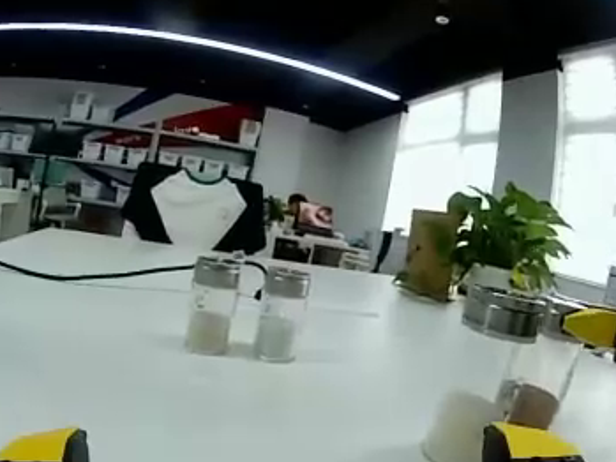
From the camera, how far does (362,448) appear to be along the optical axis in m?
0.215

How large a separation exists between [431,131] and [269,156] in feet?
7.538

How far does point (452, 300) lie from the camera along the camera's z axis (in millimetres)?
1051

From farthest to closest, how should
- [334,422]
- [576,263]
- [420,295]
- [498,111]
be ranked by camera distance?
[498,111]
[576,263]
[420,295]
[334,422]

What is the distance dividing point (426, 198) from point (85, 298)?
3.746 meters

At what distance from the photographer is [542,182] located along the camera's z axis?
93.72 inches

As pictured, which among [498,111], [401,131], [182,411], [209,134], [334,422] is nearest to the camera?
[182,411]

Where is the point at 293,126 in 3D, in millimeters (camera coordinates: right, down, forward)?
(-194, -1533, 5287)

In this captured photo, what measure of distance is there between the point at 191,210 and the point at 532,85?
2.867 metres

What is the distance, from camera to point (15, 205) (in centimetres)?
284.0

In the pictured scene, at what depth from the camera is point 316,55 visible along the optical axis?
3757 mm

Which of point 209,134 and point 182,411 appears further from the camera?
point 209,134

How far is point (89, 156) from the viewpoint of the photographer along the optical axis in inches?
170.61

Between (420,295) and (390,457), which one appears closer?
(390,457)

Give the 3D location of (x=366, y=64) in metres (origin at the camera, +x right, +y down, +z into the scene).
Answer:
(0.648, -1.839, 3.780)

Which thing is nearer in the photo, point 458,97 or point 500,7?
point 500,7

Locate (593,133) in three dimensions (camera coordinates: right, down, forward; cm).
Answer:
(202.2, -75.1, 200.2)

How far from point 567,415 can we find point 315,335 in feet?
1.078

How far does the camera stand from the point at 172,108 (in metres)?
4.760

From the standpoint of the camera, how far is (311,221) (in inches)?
137.31

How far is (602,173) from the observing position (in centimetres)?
192.4

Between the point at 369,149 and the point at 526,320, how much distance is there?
497.9cm

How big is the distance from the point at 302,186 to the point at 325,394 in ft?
16.690
